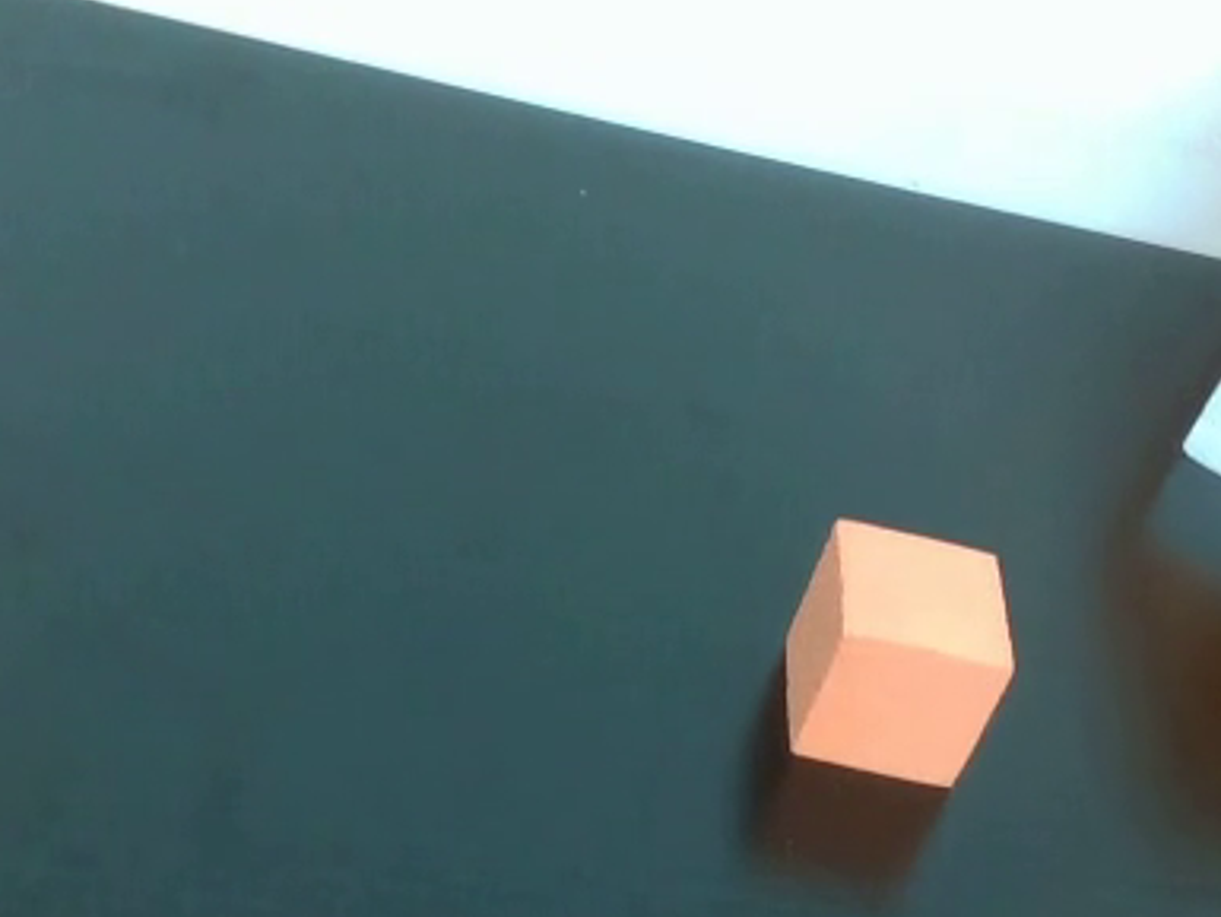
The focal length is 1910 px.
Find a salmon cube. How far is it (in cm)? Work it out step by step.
Location: (899, 648)
Opposite edges: (872, 773), (926, 538)
Size in the image = √((926 − 872)² + (773 − 538)²) = 241 px
True size ≈ 5.3 cm
Depth = focal length × true size / size in the image = 1910 × 5.3 / 241 = 42.0 cm
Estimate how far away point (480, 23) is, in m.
0.615
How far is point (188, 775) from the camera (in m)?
0.371
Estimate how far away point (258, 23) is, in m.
0.618
